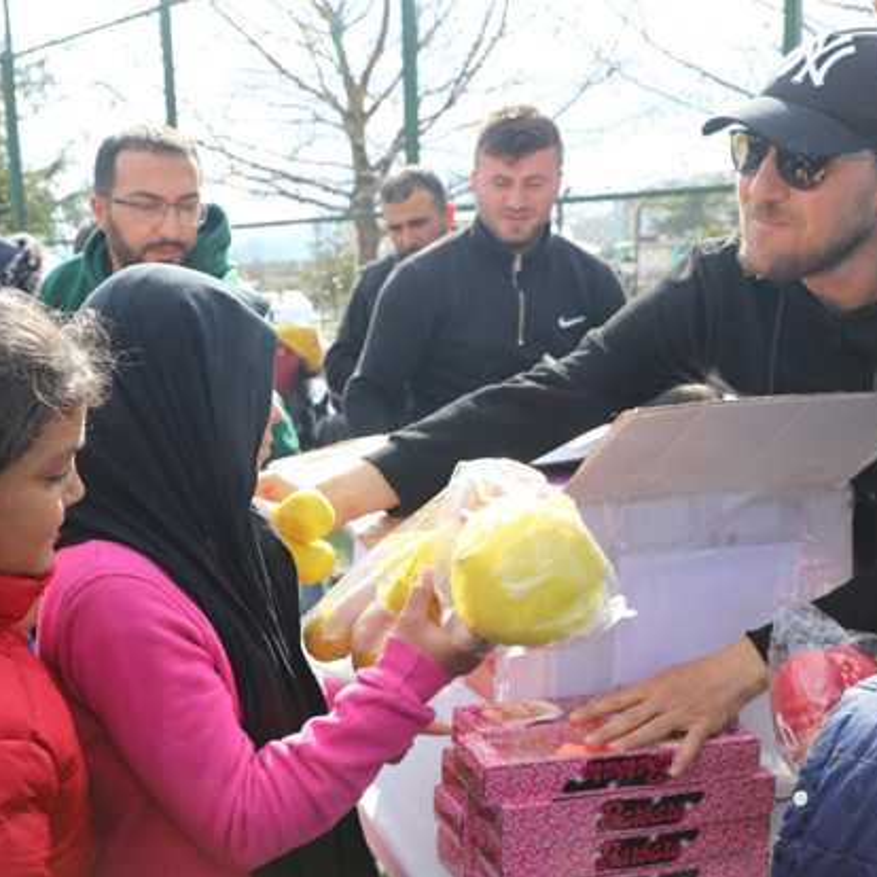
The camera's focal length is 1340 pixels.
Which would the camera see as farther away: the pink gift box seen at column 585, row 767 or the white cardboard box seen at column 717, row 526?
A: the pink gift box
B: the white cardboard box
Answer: B
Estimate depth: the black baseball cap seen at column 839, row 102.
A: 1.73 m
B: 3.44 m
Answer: A
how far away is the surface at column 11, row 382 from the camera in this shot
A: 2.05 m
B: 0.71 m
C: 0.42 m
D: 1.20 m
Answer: D
